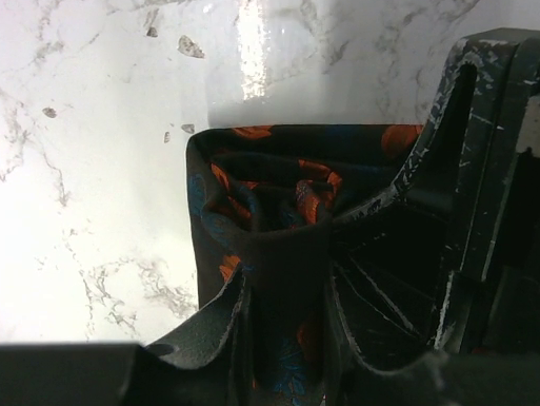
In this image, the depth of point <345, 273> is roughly 128 mm.
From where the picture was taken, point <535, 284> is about 80 mm away.
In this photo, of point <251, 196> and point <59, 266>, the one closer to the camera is point <251, 196>.
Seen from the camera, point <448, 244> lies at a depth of 92 mm.
